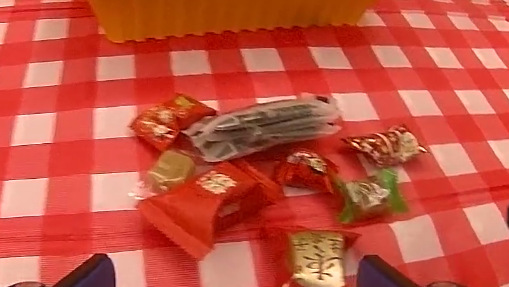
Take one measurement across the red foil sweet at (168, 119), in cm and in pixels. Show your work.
Actual size ≈ 4.1 cm
Opposite edges: (142, 139), (195, 100)
Size in pixels = √((195 - 142)² + (139 - 100)²) = 66 px
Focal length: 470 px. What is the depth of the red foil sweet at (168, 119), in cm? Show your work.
Distance = focal length · actual size / size in pixels = 470 · 4.1 / 66 = 29.2 cm
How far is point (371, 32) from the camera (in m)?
0.397
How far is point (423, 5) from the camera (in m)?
0.441
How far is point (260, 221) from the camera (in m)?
0.258
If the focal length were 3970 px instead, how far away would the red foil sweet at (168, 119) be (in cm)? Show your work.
Distance = focal length · actual size / size in pixels = 3970 · 4.1 / 66 = 246.6 cm
